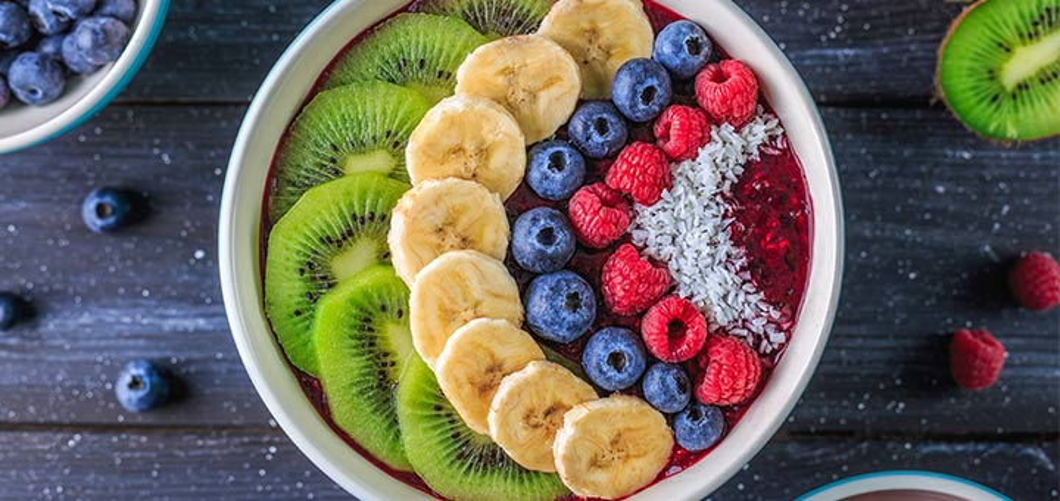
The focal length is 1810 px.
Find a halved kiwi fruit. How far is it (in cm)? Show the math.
Position in the image: (324, 254)
Endpoints: (277, 338), (371, 173)
Span in pixels = sqrt((371 - 277)**2 + (338 - 173)**2) = 190 px
True span ~ 5.2 cm
Depth = focal length * true span / span in pixels = 1810 * 5.2 / 190 = 49.5 cm
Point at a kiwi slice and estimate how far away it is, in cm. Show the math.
Position in the image: (365, 358)
Endpoints: (361, 273), (373, 456)
Span in pixels = sqrt((373 - 361)**2 + (456 - 273)**2) = 183 px
True span ~ 5.0 cm
Depth = focal length * true span / span in pixels = 1810 * 5.0 / 183 = 49.5 cm
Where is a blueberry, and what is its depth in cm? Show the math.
Position in the image: (560, 307)
Endpoints: (527, 289), (592, 321)
Span in pixels = sqrt((592 - 527)**2 + (321 - 289)**2) = 72 px
True span ~ 1.9 cm
Depth = focal length * true span / span in pixels = 1810 * 1.9 / 72 = 47.8 cm
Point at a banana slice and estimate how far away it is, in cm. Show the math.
Position in the image: (524, 81)
Endpoints: (468, 56), (576, 103)
Span in pixels = sqrt((576 - 468)**2 + (103 - 56)**2) = 118 px
True span ~ 3.1 cm
Depth = focal length * true span / span in pixels = 1810 * 3.1 / 118 = 47.6 cm
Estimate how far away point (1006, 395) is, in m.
0.56
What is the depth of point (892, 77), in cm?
54.9
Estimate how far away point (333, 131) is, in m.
0.49
